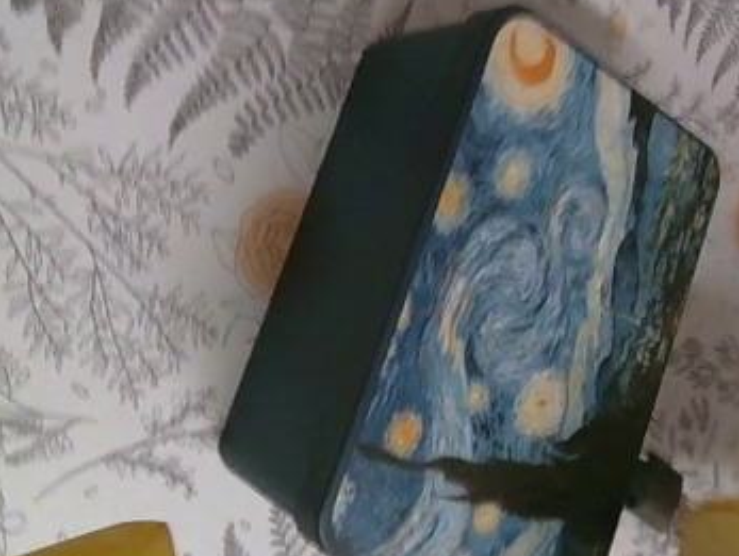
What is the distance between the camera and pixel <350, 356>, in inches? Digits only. 9.6
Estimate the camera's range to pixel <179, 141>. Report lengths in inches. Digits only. 10.8
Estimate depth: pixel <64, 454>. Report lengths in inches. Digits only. 10.5
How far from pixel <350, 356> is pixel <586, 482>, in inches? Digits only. 4.1
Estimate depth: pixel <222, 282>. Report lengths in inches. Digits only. 11.4
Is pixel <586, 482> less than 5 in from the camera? No
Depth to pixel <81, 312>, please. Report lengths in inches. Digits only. 10.4
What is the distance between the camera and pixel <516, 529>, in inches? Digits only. 10.7
